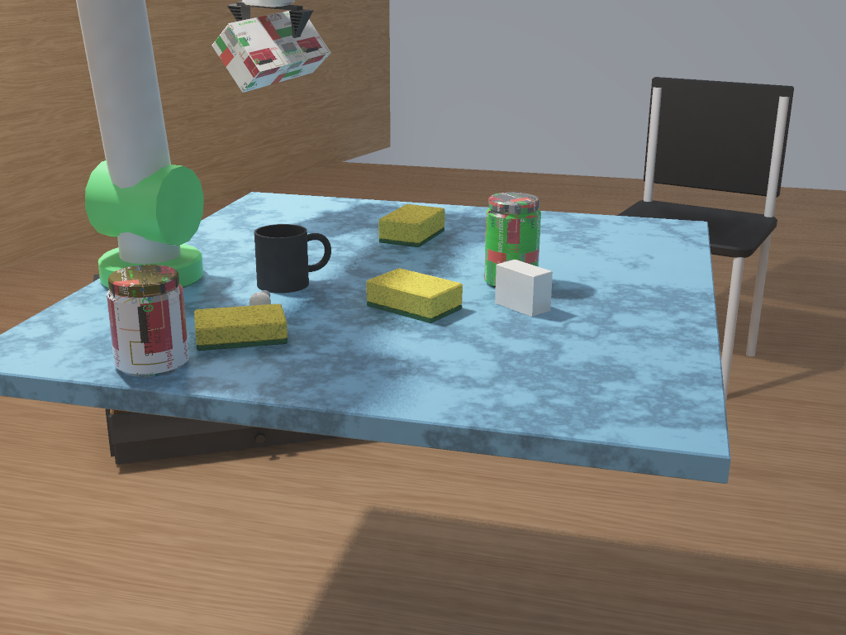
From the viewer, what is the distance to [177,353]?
1.108 meters

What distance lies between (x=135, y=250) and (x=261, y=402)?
1.439 feet

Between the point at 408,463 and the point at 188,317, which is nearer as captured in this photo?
the point at 188,317

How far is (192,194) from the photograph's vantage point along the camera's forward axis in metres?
1.388

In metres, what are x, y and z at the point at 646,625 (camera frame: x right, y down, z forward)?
(0.432, 0.595, 1.914)

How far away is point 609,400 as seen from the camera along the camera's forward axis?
3.454 feet

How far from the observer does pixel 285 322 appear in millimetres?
1188

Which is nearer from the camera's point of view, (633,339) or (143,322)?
(143,322)

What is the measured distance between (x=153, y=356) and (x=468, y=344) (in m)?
0.368

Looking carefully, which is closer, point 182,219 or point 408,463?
point 182,219

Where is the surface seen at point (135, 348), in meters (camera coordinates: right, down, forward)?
(-0.315, 0.034, 1.084)

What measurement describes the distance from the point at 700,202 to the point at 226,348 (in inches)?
168.96

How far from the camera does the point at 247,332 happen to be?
1.180m

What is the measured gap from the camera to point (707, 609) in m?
1.960

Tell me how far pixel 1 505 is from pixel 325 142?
3822mm

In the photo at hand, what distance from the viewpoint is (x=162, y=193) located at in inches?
52.21

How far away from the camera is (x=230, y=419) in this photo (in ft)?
3.471

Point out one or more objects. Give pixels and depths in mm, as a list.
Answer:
- sponge [415, 295]: 1266 mm
